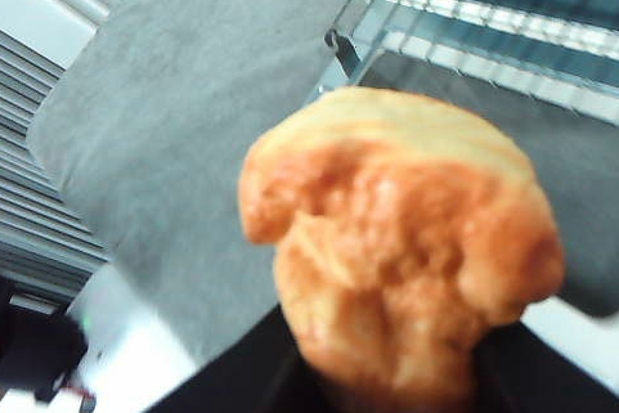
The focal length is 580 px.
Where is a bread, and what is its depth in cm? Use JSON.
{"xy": [402, 247], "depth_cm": 7.8}
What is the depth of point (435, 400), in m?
0.078
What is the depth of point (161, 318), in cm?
45.3
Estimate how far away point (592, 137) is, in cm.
33.6
